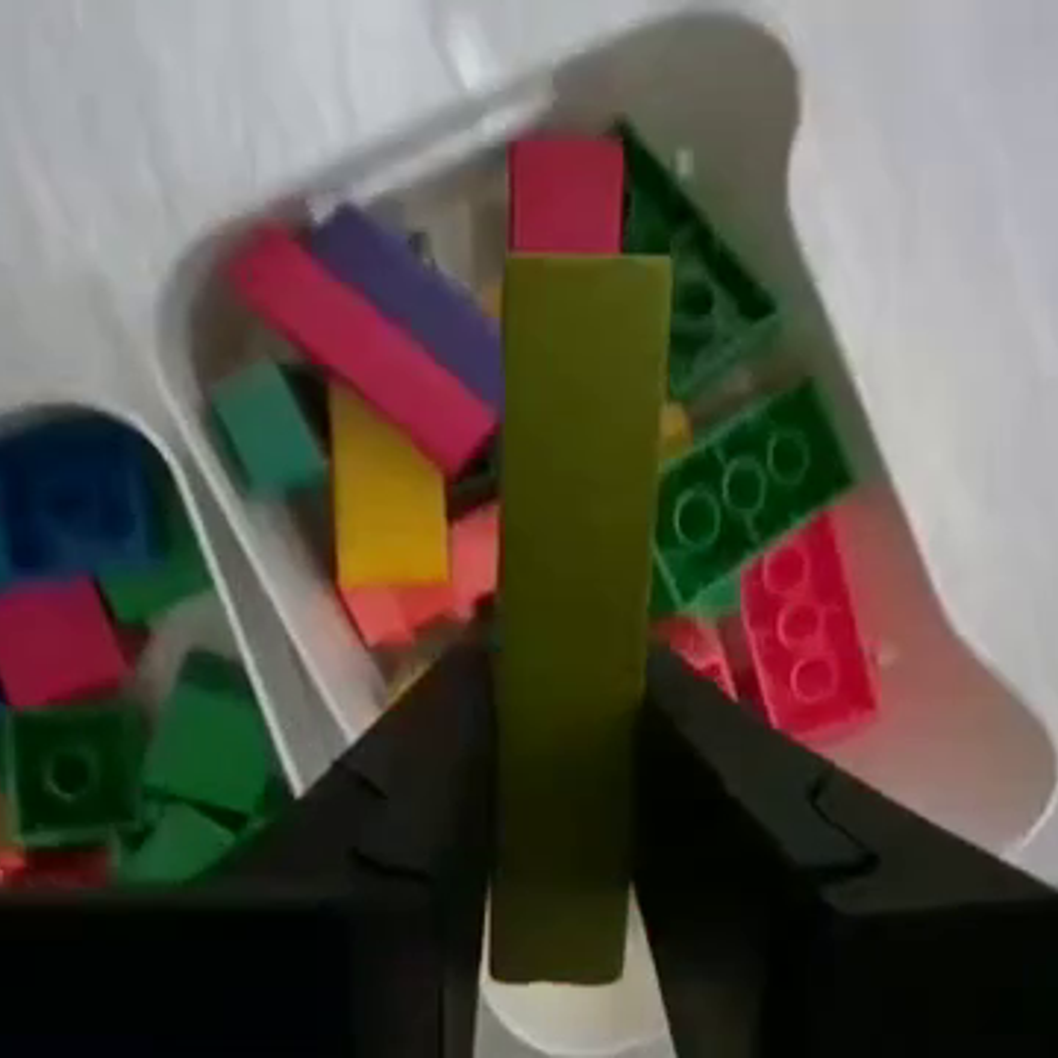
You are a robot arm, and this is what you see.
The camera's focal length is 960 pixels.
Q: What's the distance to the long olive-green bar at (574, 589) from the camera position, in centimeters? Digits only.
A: 8.9
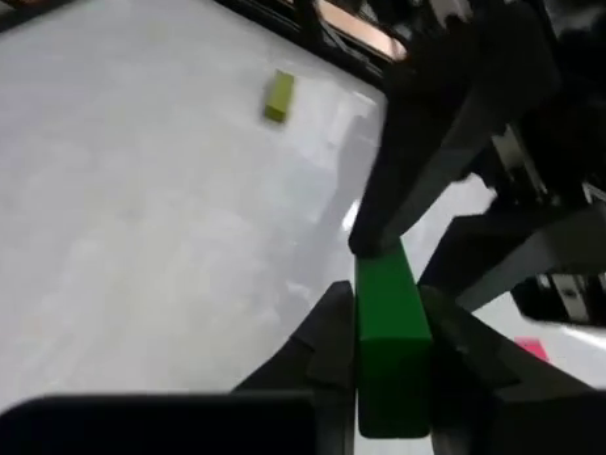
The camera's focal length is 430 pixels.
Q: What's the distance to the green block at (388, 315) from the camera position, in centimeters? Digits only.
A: 8.5
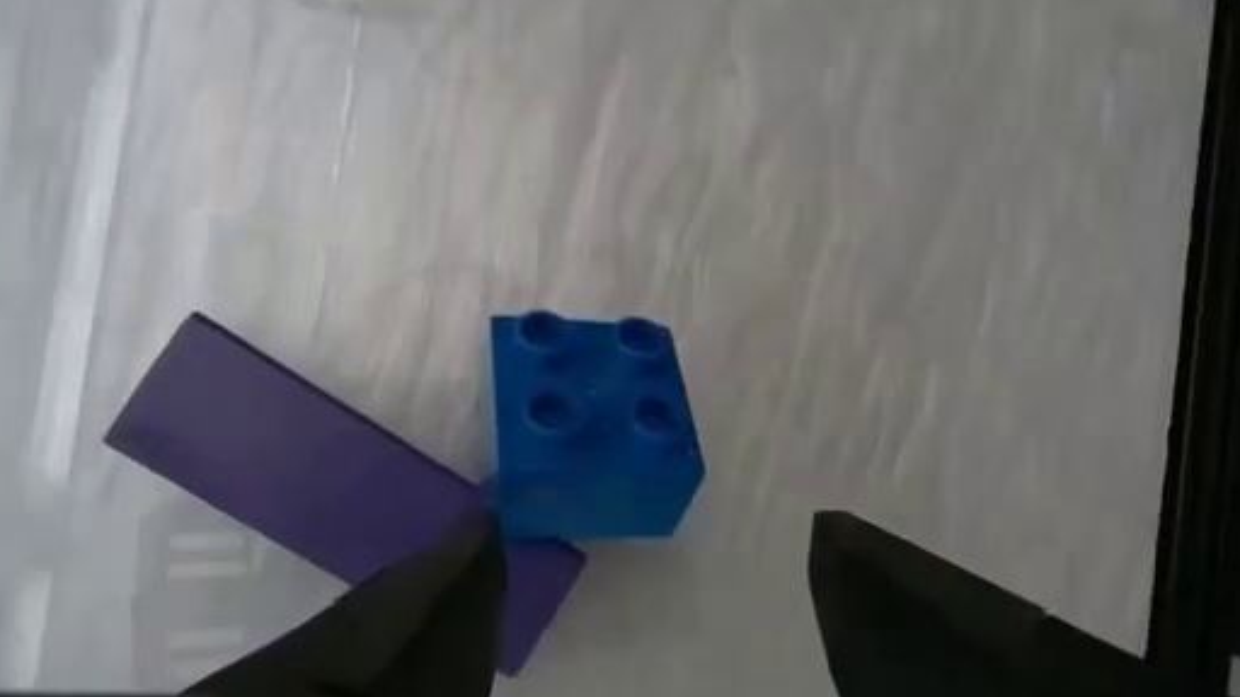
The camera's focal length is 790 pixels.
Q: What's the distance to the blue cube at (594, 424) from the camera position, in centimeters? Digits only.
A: 11.8
